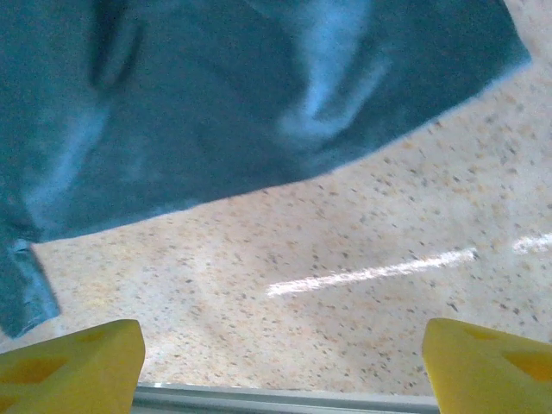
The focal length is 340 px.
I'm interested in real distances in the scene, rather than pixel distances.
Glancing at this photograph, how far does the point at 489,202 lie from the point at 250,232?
0.129m

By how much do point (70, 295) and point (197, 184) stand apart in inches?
8.86

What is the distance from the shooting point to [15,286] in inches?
14.78

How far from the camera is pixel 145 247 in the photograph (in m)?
0.262

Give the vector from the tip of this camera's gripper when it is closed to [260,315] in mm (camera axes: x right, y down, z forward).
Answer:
(-13, 38, 139)

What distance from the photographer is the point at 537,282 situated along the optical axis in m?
0.151

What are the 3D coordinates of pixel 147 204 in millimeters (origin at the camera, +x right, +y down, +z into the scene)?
(-94, -4, 243)

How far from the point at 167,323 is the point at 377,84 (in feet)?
0.795

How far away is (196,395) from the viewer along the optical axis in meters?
0.299

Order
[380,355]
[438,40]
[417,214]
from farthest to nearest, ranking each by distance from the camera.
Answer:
1. [380,355]
2. [417,214]
3. [438,40]

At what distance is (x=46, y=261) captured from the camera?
1.106 feet

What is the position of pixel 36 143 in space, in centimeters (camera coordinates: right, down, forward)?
(-19.3, -5.4, 26.8)

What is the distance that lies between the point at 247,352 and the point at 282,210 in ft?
0.399

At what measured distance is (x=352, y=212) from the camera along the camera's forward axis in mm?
179

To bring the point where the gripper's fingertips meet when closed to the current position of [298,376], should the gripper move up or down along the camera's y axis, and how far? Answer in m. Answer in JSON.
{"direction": "down", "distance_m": 0.082}

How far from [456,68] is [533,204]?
6.6 cm

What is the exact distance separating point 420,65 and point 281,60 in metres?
0.065

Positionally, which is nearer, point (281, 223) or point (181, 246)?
point (281, 223)

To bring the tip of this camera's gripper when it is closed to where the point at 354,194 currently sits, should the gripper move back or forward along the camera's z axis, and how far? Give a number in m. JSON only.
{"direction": "forward", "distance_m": 0.082}

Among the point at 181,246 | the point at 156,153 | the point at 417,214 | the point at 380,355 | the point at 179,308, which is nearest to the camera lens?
the point at 417,214

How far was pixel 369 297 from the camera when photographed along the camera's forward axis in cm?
19.1

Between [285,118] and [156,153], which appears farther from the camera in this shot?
[156,153]

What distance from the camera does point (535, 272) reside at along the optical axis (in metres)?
0.150

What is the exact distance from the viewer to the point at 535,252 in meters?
0.148

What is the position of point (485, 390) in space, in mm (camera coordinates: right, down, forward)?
(42, 36, 67)

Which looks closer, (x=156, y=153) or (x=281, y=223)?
(x=281, y=223)

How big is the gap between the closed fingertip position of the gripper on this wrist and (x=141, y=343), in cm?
4.0
